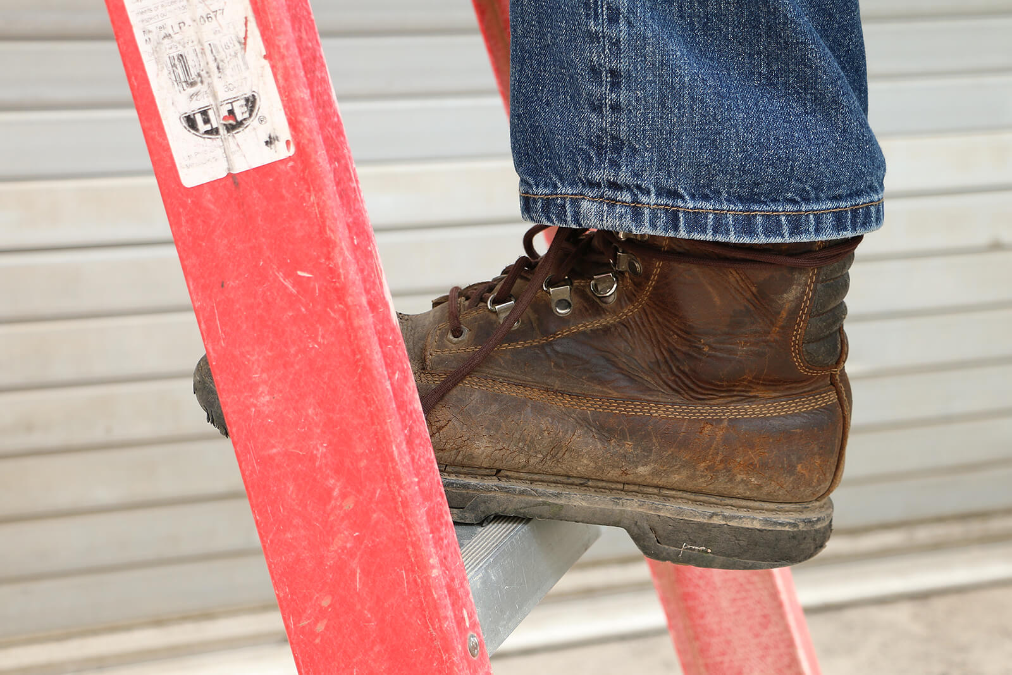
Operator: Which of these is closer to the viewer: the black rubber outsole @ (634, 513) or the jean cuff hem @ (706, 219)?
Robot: Going with the jean cuff hem.
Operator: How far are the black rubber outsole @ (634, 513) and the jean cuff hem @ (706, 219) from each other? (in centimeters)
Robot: They're about 15.7 centimetres apart.
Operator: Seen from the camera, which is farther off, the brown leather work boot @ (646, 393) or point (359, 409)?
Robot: The brown leather work boot @ (646, 393) is more distant.
